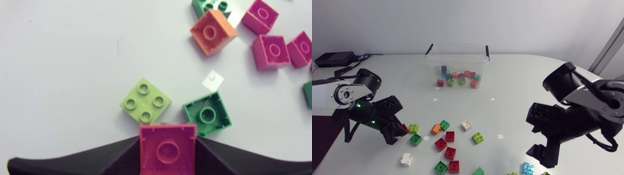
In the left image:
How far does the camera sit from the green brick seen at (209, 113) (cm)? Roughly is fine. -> Approx. 15 cm
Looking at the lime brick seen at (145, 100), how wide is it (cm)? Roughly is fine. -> Approx. 3 cm
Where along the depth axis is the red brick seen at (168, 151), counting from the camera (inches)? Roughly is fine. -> Approx. 4 in
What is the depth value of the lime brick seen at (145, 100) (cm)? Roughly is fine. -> Approx. 15 cm
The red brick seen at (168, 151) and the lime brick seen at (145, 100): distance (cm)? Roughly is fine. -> Approx. 6 cm
